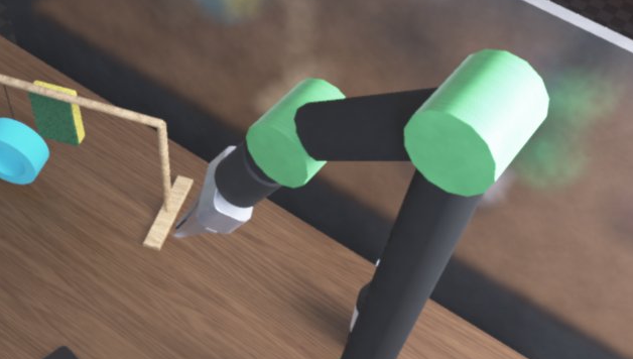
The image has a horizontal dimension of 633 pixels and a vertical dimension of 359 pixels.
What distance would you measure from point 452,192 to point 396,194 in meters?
0.723

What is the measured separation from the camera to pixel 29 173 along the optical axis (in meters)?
1.451

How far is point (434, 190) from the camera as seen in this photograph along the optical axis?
719 millimetres

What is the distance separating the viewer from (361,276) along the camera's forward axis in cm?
146.3

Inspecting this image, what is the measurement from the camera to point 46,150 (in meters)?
1.462

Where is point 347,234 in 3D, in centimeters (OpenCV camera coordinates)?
(5.7, 10.2, 157.3)

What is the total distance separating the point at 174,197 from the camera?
1519mm

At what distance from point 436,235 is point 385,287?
0.124 m

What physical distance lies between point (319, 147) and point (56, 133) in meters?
0.730

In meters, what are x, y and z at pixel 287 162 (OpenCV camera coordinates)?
(-0.030, -0.017, 0.887)

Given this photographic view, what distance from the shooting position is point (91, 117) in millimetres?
1634

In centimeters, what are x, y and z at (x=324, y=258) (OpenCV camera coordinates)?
(1.3, 13.9, 148.0)

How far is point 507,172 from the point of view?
1.226 meters

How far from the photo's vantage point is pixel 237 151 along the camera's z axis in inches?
38.07

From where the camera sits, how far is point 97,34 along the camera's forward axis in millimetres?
1637
